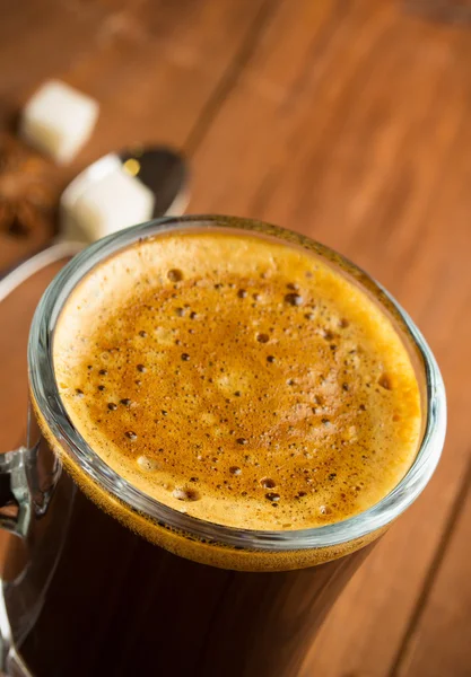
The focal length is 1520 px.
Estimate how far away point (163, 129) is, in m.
0.427
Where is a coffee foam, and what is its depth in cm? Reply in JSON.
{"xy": [240, 380], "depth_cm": 26.8}
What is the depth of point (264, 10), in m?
0.478
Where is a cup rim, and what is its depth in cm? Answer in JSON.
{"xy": [184, 520], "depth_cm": 24.3}
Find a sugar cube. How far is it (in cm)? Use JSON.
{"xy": [106, 207], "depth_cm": 38.7}
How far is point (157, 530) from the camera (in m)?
0.246
